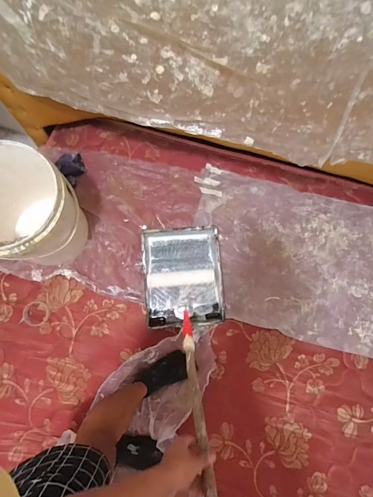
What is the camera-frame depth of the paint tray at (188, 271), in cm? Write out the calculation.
Edges: (178, 228), (178, 327)
Physical size across the line of sight ~ 36.3 cm
Size in the image = 327 - 228 = 99 px
Focal length ~ 280 px
Distance = focal length * physical size / size in the image = 280 * 36.3 / 99 = 102.7 cm
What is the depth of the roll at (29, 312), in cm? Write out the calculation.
Edges: (22, 313), (50, 313)
Physical size across the line of sight ~ 10.1 cm
Size in the image = 50 - 22 = 28 px
Distance = focal length * physical size / size in the image = 280 * 10.1 / 28 = 101.0 cm
